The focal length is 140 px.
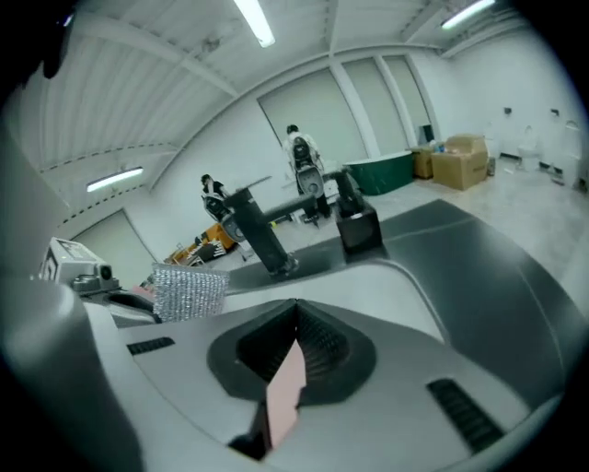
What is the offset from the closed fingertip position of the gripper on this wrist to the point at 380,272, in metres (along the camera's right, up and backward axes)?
(0.135, -0.005, -0.082)

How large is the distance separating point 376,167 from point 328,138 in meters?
1.129

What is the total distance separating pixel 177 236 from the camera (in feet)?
11.714

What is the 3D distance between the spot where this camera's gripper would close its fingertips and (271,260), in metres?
0.166

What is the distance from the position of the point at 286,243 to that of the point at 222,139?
2.512 meters

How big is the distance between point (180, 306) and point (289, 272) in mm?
189

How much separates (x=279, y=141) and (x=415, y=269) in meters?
2.929

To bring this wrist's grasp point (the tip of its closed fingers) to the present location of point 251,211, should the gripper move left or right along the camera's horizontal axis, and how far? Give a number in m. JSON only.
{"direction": "left", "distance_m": 0.069}

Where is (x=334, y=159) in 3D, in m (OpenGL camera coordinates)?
(0.749, 1.448, -2.470)

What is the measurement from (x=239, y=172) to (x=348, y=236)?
303.2 centimetres

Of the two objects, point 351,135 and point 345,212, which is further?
point 351,135

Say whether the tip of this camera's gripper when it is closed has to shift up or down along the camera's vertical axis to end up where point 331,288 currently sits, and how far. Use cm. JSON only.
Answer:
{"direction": "down", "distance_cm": 3.7}

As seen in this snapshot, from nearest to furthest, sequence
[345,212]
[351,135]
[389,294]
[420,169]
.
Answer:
[389,294], [345,212], [420,169], [351,135]

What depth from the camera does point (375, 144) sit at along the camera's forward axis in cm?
211.0

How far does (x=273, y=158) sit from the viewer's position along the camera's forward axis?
2.513 meters

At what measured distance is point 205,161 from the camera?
2579 millimetres

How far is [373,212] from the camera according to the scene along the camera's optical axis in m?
0.190

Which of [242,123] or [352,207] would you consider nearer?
[352,207]

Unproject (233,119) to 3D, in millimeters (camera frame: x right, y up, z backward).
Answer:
(-1237, 2262, -2169)

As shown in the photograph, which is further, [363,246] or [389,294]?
[363,246]

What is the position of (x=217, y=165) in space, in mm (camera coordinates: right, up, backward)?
(-1688, 1474, -2612)

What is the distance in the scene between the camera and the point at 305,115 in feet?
7.030

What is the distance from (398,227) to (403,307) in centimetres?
14.9

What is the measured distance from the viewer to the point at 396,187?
191.2 cm

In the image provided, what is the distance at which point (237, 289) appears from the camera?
30.6 centimetres

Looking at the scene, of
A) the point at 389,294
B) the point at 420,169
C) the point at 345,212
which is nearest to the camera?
the point at 389,294

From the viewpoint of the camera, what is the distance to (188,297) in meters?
0.110
